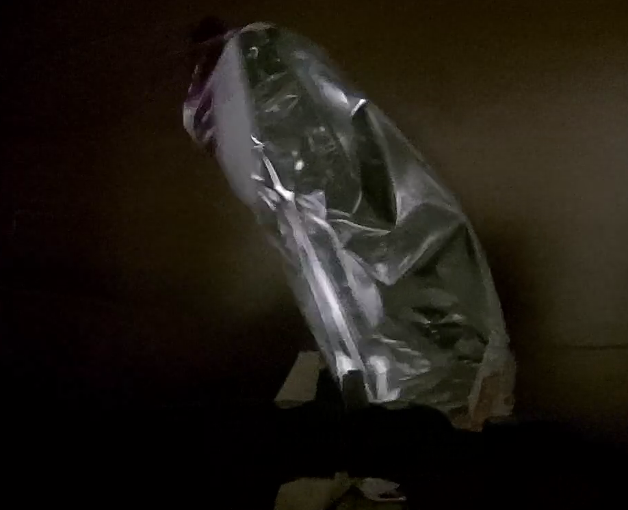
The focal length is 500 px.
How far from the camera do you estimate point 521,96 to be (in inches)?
7.56

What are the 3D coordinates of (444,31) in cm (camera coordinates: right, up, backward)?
(5.5, 9.7, -20.1)

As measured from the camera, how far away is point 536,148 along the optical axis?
7.52 inches

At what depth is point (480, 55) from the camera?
0.196 m

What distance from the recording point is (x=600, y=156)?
18.2 centimetres

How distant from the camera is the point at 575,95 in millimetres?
184

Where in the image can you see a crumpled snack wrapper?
(352,222)

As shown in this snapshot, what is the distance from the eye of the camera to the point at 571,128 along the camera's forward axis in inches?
7.30

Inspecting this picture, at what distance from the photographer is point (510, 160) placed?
0.195 m

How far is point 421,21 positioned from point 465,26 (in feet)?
0.064

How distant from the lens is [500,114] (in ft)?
0.641

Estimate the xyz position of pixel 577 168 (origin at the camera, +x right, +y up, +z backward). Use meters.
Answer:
(0.106, 0.036, -0.186)
